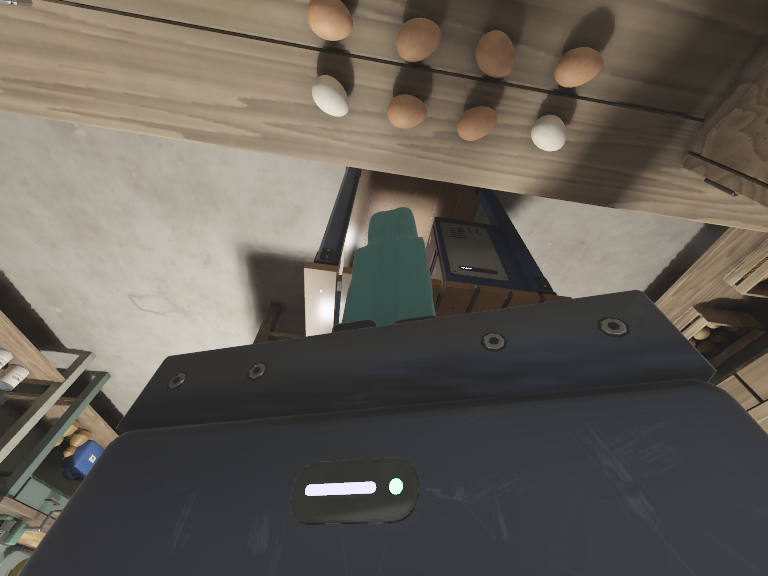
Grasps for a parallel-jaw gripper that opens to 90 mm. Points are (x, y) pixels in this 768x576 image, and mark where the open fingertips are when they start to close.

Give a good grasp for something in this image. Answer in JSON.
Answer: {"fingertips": [[468, 68], [517, 40]]}

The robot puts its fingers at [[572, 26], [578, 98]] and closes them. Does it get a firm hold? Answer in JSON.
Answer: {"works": true}

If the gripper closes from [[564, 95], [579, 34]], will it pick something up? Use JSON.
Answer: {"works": true}

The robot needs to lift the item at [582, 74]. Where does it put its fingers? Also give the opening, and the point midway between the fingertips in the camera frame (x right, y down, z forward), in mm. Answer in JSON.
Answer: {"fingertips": [[564, 93], [581, 36]], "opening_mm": 60, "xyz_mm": [248, -291, 403]}

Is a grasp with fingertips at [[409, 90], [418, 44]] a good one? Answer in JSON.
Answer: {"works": false, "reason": "misses"}

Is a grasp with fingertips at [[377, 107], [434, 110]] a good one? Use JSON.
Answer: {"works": true}

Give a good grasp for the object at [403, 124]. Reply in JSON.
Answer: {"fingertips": [[405, 132], [407, 84]]}

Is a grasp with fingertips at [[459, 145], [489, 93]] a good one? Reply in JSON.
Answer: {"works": true}

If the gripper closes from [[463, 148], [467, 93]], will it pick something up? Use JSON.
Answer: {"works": true}

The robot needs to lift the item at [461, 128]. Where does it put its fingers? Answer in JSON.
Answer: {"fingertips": [[472, 143], [477, 96]]}

